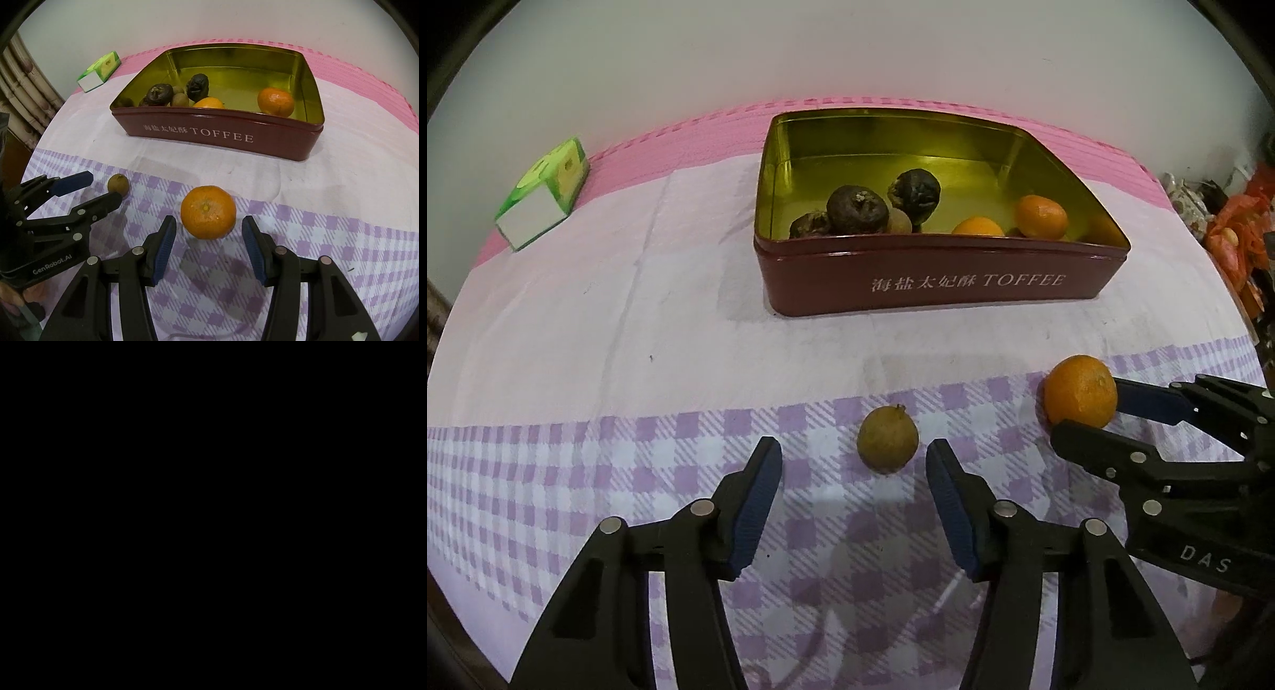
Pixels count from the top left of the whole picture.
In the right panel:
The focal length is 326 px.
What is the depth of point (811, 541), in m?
0.12
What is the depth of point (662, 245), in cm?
19.7
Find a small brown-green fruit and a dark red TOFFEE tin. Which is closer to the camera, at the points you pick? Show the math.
Small brown-green fruit: pixel (887, 445), depth ≈ 12.2 cm
Dark red TOFFEE tin: pixel (957, 281), depth ≈ 16.0 cm
Compare the depths: 12.2 < 16.0
Closer: small brown-green fruit
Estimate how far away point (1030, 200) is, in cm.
18.8
